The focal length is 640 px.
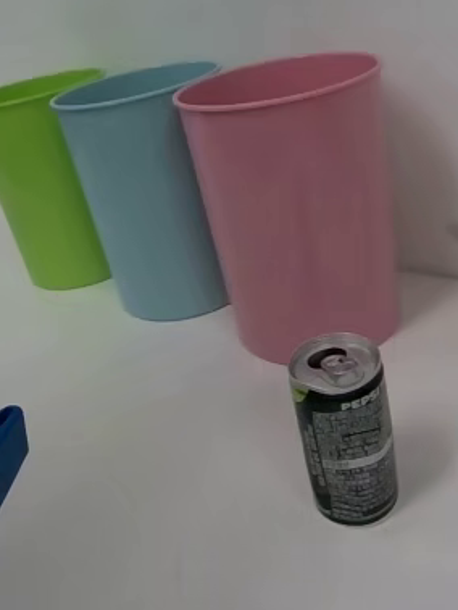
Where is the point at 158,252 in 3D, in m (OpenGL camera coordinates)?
(-0.065, 0.050, -0.595)

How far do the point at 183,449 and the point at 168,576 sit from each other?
104mm

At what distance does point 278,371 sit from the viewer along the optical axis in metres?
0.53

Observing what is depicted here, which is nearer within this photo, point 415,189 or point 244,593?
point 244,593

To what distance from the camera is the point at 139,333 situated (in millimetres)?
629

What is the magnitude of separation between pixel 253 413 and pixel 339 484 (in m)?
0.13

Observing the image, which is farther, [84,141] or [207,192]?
[84,141]

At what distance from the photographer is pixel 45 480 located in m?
0.48

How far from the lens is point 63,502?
1.485 ft

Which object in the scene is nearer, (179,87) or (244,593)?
(244,593)

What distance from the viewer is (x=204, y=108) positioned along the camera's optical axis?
43.2cm

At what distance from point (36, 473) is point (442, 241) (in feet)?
1.30

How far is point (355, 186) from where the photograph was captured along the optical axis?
455 millimetres

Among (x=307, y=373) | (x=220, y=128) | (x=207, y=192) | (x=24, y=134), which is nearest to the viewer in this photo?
(x=307, y=373)

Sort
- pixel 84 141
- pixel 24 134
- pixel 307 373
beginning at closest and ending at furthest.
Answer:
1. pixel 307 373
2. pixel 84 141
3. pixel 24 134

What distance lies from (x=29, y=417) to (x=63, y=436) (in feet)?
0.17

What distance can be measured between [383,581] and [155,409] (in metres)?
0.23

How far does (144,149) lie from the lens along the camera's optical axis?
21.32 inches

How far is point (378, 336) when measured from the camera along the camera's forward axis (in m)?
0.52

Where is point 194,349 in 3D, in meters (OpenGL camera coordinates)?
(-0.031, -0.039, -0.582)

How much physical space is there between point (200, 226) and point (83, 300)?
0.648 ft

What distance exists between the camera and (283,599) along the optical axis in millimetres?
354

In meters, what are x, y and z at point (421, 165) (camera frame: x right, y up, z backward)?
(0.173, 0.125, -0.553)
